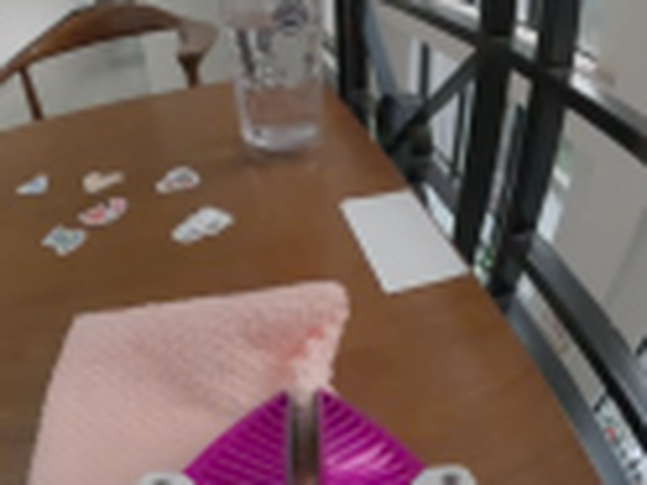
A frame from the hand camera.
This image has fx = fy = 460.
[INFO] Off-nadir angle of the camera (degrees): 50
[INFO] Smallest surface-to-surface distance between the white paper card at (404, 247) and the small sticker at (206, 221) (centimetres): 8.2
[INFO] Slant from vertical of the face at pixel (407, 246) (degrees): 89
